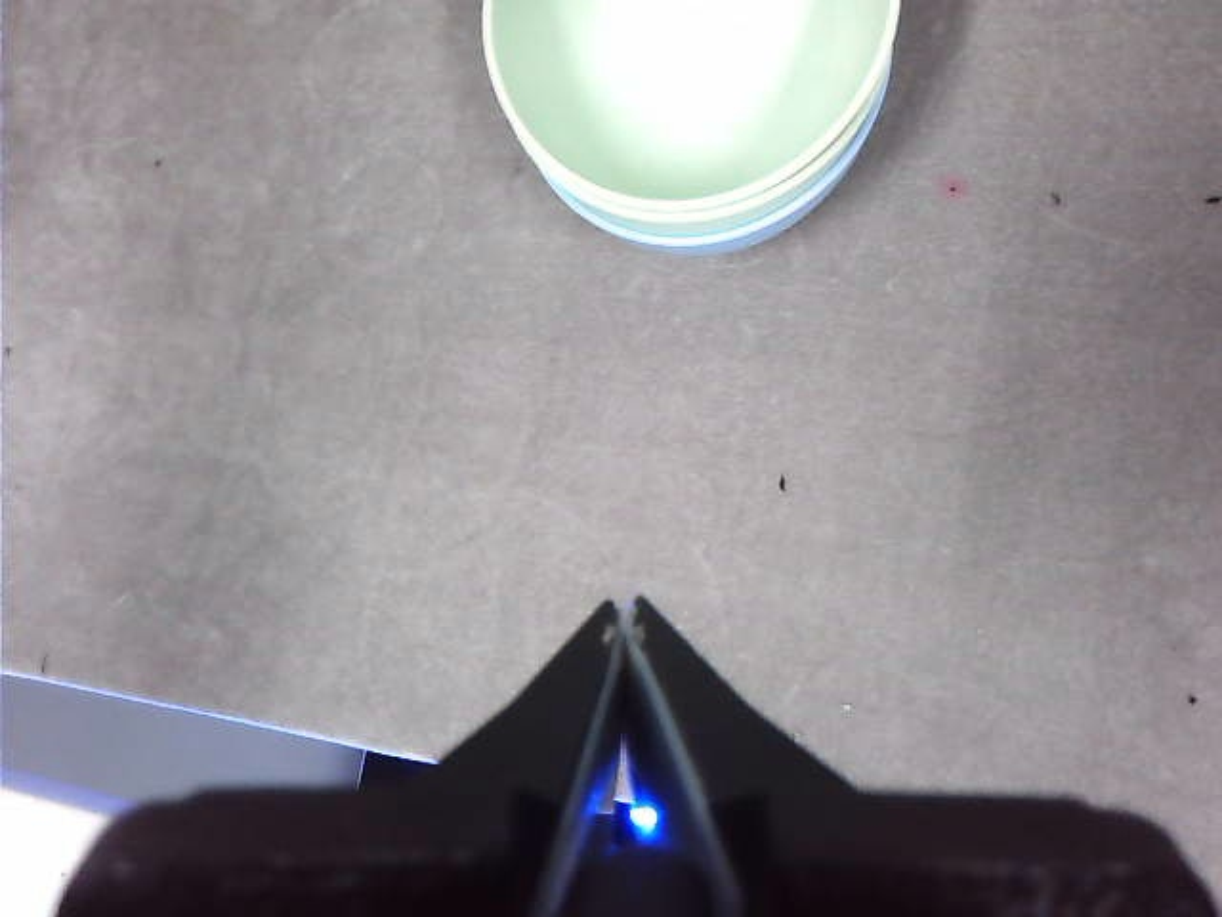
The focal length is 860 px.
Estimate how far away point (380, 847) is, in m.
0.053
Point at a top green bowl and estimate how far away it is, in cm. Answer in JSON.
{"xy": [659, 106], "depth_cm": 37.1}
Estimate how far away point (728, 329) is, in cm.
35.3
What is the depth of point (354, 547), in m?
0.376
